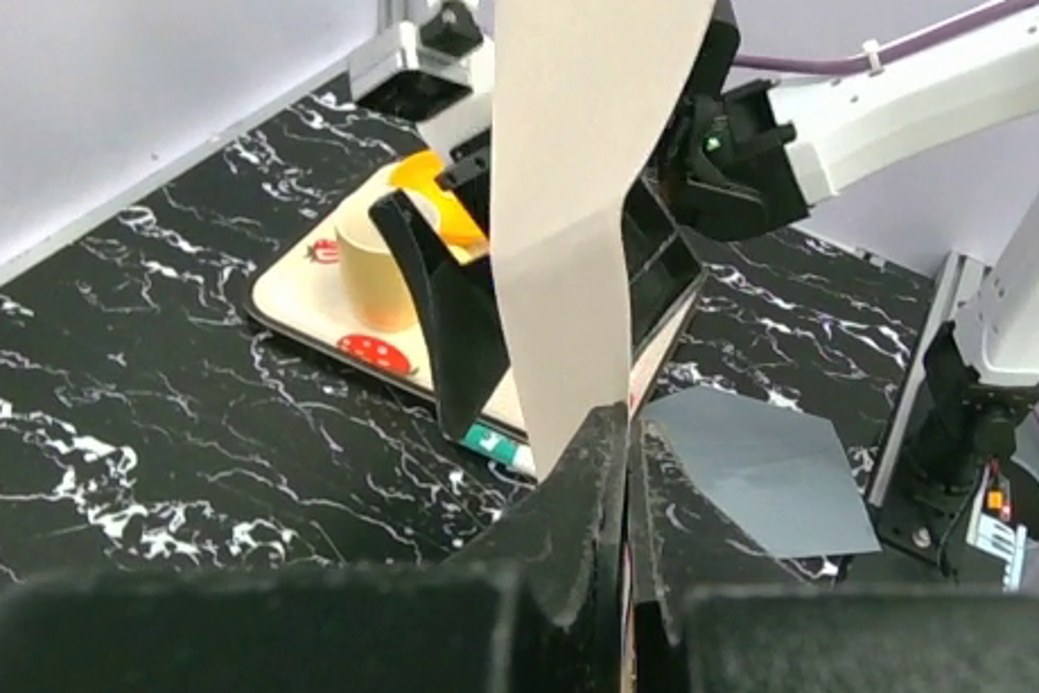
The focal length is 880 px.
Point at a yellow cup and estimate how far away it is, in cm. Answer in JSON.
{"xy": [376, 287], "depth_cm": 70.6}
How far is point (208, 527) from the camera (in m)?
0.606
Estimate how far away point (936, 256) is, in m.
0.990
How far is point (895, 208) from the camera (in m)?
0.974
